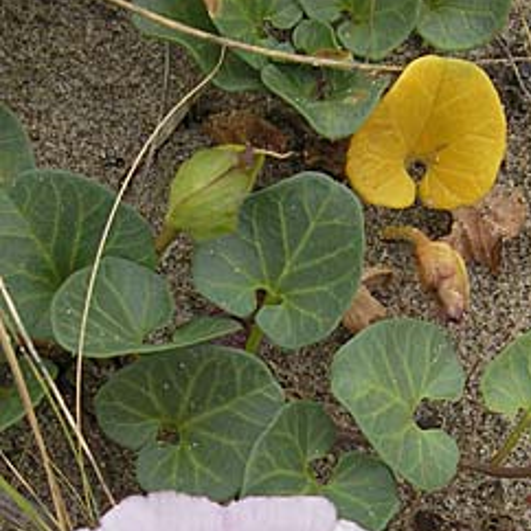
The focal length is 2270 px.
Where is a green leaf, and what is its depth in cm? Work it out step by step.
Pixel: (189, 417)
Edges: (102, 426), (281, 404)
Apparent size = sqrt((281 - 102)**2 + (426 - 404)**2) = 180 px
True size ~ 2.4 cm
Depth = focal length * true size / apparent size = 2270 * 2.4 / 180 = 30.3 cm
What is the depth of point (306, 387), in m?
0.325
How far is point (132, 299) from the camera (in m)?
0.296
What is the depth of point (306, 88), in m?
0.319
